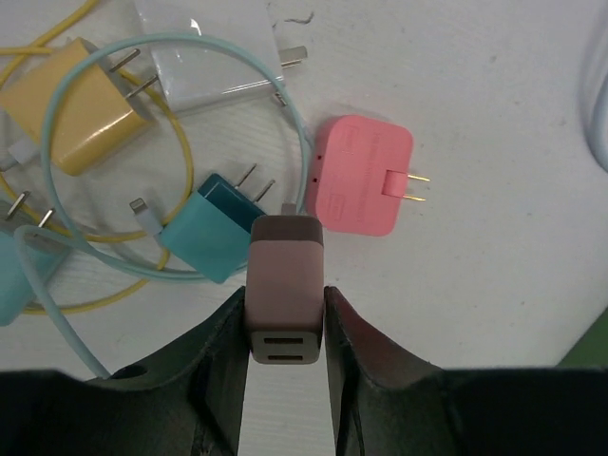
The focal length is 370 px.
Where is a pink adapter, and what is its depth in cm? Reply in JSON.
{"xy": [357, 180], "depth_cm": 20.6}
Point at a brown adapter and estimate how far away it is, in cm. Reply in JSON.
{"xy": [102, 114], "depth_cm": 15.5}
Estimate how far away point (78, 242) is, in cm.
18.4
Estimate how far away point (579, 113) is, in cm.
26.0
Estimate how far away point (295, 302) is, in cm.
12.3
